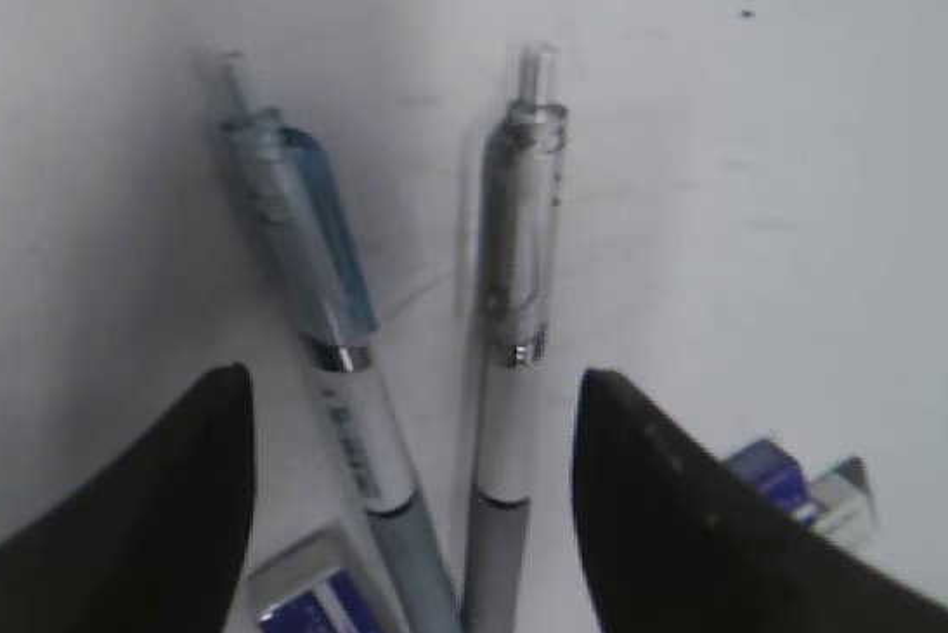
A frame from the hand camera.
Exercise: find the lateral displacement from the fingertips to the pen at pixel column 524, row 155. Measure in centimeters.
2.1cm right, roughly.
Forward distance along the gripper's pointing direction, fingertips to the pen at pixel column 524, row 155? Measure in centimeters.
5.5cm forward.
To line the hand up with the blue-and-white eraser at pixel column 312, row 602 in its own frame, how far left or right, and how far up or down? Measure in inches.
Go 0.8in left and 2.3in down.
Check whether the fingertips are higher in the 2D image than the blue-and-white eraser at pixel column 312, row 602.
Yes.
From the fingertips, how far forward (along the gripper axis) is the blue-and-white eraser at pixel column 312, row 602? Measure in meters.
I'd say 0.030m.
